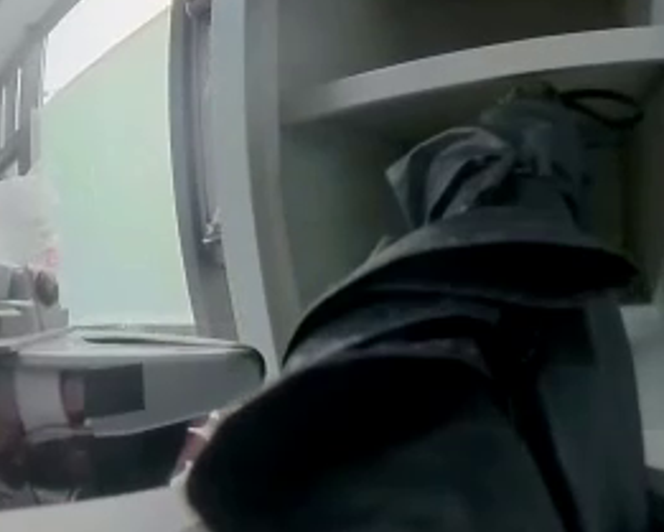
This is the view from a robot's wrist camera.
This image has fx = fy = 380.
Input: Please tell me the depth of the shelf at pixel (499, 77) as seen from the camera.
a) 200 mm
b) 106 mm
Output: a
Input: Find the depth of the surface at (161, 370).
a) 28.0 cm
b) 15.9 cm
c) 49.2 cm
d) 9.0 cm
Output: b
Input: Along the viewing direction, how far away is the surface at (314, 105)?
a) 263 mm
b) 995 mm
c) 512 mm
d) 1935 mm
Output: a
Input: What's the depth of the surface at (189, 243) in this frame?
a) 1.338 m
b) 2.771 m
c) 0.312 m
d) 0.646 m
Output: a
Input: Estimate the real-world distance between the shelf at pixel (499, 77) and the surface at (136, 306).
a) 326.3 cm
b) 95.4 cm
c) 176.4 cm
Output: c
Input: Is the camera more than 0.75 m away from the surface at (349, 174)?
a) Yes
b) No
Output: b
